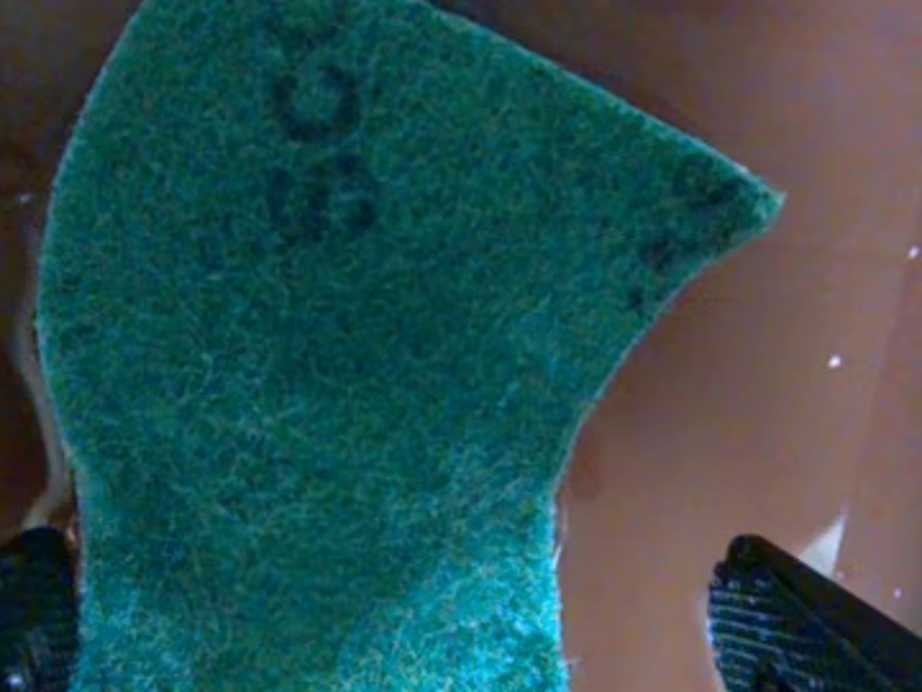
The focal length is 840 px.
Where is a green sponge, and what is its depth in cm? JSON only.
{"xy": [380, 231], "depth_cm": 8.2}
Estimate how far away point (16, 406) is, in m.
0.100
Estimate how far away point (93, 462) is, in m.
0.086
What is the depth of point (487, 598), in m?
0.096
